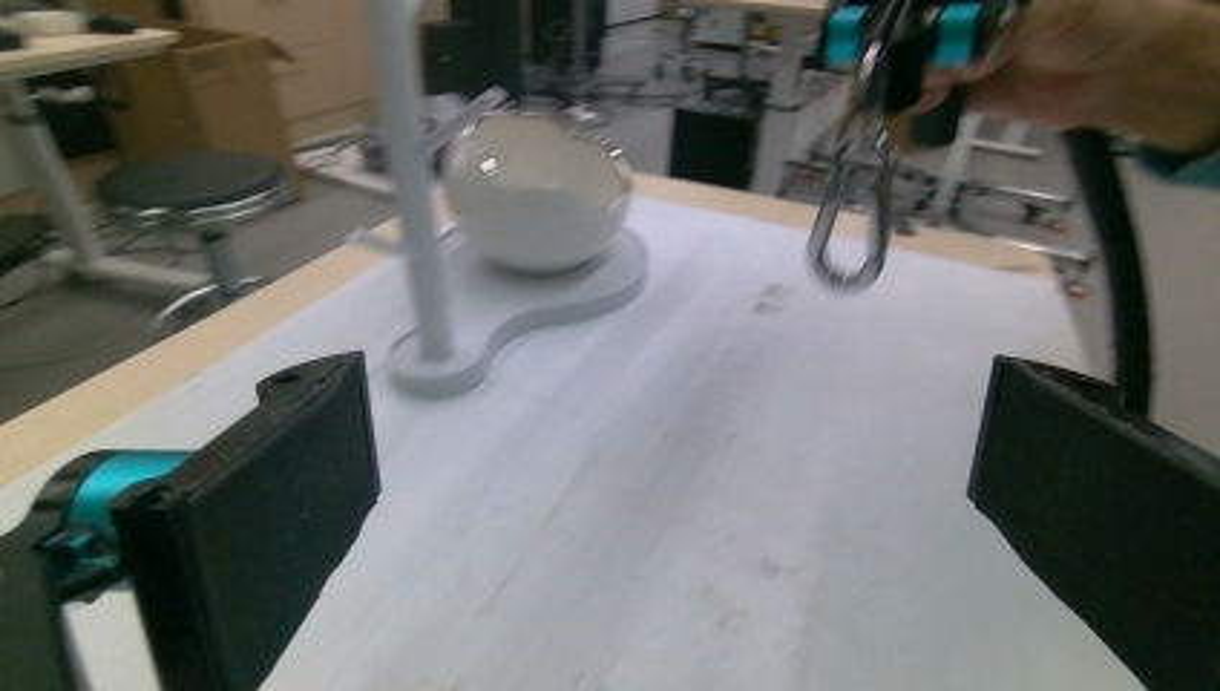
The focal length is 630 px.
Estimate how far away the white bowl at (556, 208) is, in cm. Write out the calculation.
Real span ≈ 12.4 cm
Edge pixels: (443, 170), (621, 215)
Span in the image = √((621 - 443)² + (215 - 170)²) = 184 px
Distance = focal length × real span / span in the image = 630 × 12.4 / 184 = 42.5 cm
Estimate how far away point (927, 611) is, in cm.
26.1
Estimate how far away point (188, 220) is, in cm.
107.7
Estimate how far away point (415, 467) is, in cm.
31.7
